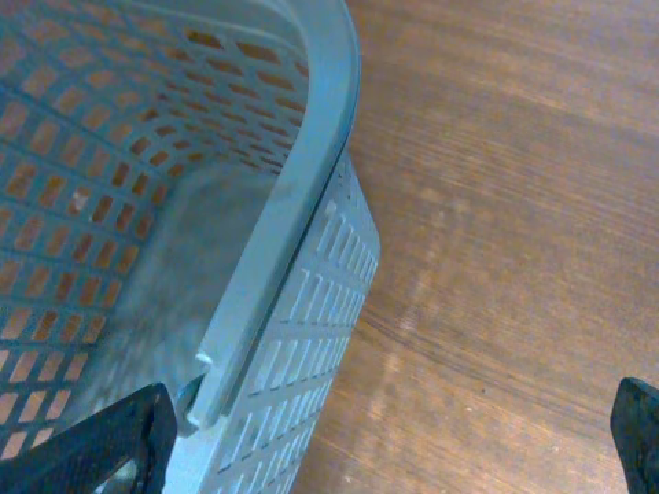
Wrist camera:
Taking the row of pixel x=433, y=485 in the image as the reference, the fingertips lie above it.
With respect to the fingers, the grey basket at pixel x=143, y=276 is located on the left.
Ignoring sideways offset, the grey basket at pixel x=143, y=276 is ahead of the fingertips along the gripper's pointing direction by 30.7 cm.
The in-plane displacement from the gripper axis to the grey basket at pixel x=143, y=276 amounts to 24.9 cm to the left and 14.5 cm down.
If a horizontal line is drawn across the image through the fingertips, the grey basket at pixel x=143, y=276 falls above it.
